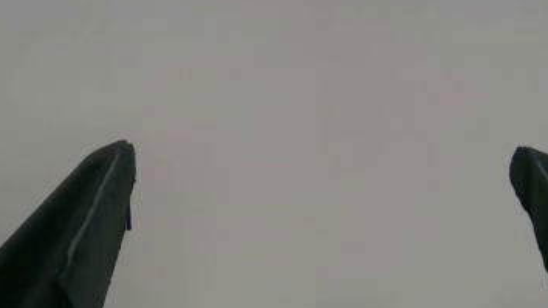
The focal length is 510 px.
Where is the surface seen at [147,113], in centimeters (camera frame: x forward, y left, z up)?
(40.9, 10.1, 3.2)

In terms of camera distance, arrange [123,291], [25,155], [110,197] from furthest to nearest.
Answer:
1. [25,155]
2. [123,291]
3. [110,197]

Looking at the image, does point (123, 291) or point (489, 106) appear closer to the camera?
point (123, 291)

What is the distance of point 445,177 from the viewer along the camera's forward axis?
1.203ft

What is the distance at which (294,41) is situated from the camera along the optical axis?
0.473 meters

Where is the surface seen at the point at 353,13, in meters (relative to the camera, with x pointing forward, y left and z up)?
(0.503, -0.079, 0.139)

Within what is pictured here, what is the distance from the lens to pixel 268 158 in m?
0.379

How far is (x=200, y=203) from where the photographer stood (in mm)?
351

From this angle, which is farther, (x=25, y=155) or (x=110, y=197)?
(x=25, y=155)

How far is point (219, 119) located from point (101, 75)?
0.118 metres

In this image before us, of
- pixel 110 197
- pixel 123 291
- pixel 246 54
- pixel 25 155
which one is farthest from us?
pixel 246 54

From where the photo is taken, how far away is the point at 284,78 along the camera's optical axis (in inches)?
17.26

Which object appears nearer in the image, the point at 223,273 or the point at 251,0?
the point at 223,273

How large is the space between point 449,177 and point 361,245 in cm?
9.1

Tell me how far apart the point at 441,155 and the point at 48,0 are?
41.0 centimetres

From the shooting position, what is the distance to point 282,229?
33.8 cm

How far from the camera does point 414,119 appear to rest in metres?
0.405

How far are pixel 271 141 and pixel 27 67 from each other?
0.231 m

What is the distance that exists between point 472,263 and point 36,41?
41.8 cm

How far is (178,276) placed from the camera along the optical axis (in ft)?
1.036

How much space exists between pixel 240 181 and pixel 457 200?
15.5 centimetres

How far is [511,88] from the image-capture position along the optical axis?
43.0cm

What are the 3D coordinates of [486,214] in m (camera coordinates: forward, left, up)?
(0.345, -0.148, -0.042)
